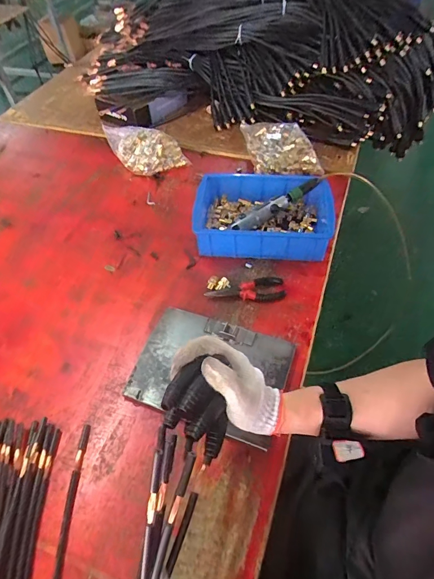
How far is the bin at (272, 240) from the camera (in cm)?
83.9
